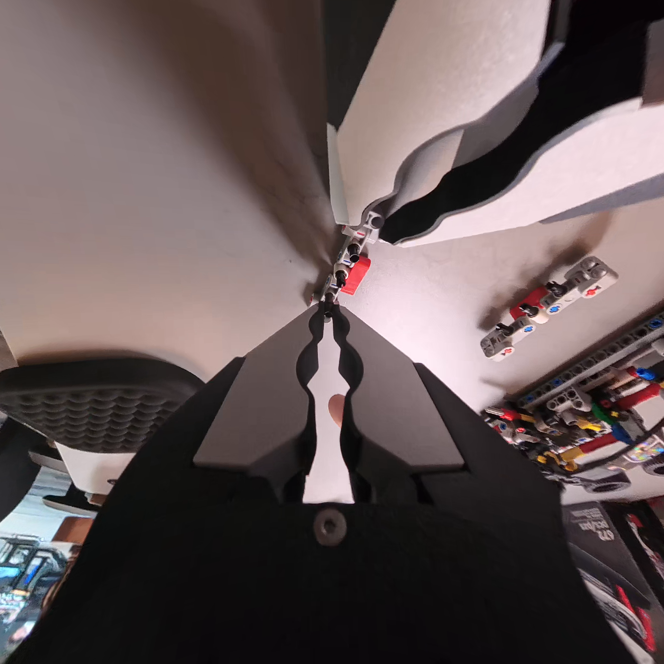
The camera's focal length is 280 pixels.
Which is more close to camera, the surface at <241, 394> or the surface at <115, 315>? surface at <241, 394>
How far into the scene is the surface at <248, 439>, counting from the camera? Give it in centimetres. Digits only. 6.9
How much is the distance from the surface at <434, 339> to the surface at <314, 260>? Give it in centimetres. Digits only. 9.9
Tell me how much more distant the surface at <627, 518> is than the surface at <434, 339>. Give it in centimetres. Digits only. 21.2
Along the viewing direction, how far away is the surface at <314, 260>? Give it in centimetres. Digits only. 15.0
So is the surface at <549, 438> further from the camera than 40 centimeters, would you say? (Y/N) N.
